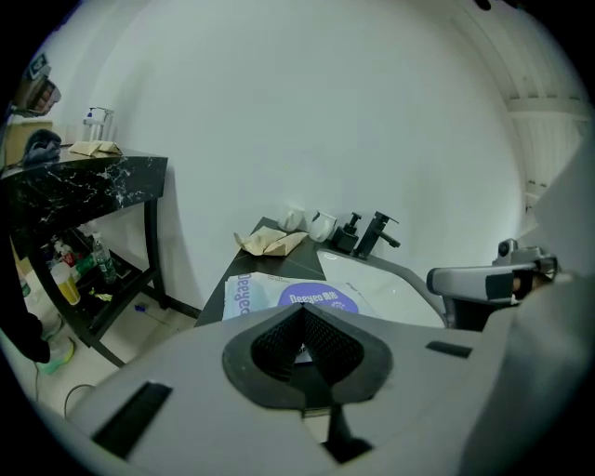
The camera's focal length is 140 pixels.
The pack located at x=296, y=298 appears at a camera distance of 163 millimeters.
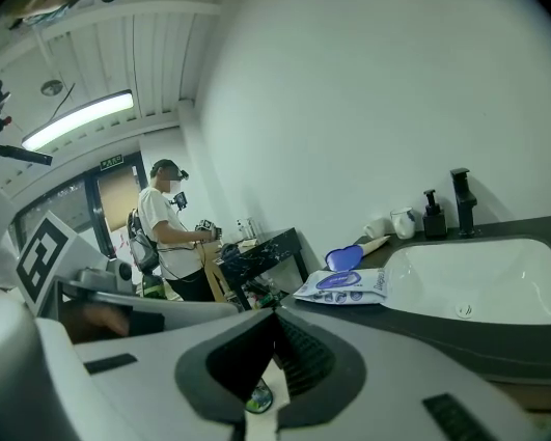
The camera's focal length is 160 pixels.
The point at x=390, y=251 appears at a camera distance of 418 millimeters.
